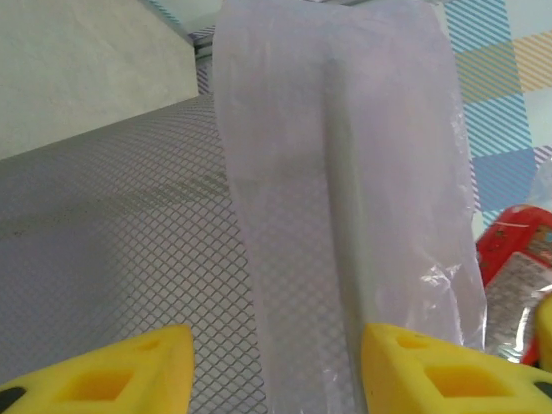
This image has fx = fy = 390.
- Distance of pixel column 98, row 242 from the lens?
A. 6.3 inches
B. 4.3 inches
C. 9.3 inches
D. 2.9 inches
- A
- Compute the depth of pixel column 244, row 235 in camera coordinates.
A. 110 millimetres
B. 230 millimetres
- A
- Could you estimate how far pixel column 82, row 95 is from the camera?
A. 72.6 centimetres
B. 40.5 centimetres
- B
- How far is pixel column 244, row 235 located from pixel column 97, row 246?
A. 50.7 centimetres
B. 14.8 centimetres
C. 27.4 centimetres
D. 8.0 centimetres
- D
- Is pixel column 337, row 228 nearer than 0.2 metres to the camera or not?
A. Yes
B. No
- A
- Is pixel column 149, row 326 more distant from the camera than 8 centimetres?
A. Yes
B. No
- A
